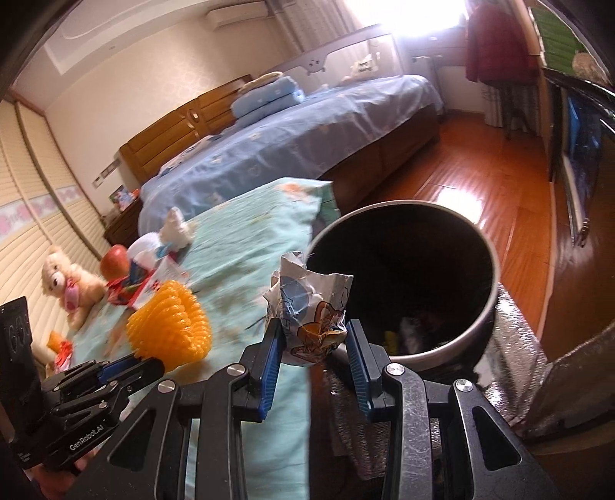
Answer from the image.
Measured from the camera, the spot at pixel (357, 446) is 298 millimeters away.
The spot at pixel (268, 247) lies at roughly 269 millimeters from the camera.
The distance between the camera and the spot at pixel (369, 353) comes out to 89 millimeters.
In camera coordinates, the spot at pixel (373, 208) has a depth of 282 millimeters.
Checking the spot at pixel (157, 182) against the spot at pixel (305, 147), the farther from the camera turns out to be the spot at pixel (157, 182).
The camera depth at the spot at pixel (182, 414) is 60 millimeters.
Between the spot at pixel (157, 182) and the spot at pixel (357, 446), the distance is 1995 millimeters.
